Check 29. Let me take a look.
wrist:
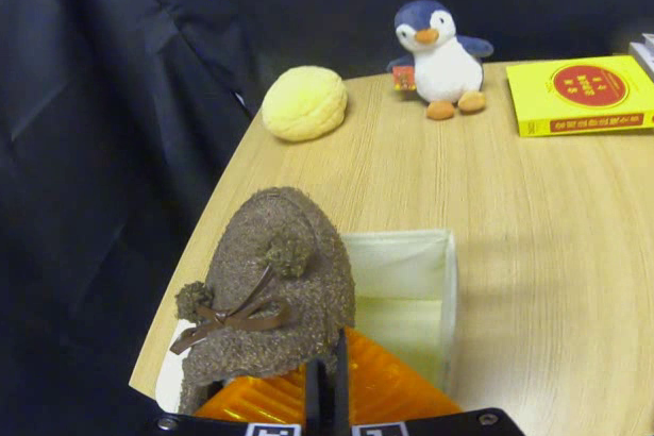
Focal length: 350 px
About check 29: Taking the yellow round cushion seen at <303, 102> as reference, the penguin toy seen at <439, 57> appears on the right side in the photo.
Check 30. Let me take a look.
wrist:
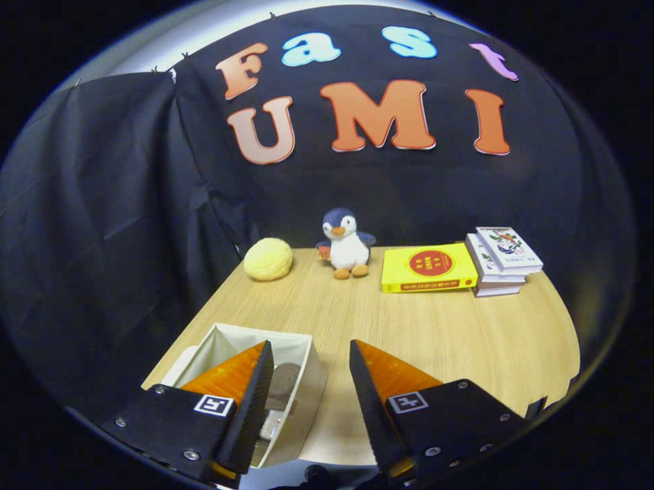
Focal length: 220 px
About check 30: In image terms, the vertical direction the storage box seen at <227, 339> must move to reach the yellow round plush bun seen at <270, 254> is up.
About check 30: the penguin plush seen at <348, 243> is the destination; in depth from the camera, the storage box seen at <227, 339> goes farther
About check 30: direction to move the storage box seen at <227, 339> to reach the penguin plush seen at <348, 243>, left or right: right
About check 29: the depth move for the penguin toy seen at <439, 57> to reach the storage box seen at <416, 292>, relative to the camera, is closer
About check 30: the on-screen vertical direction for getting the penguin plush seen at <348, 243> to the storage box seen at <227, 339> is down
